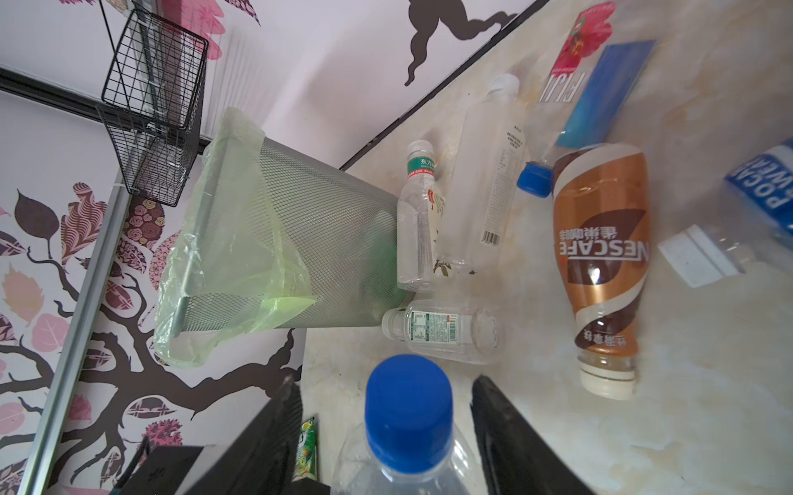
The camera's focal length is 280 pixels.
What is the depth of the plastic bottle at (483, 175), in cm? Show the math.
Real size ≈ 21.0 cm
Endpoints: (461, 270), (508, 74)
Size in pixels = √((508 − 461)² + (270 − 74)²) = 202 px
Distance from the camera = focal length × real size ÷ size in pixels = 280 × 21.0 ÷ 202 = 29.1 cm
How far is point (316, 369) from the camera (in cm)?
64.0
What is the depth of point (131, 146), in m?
0.622
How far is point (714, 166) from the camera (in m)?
0.191
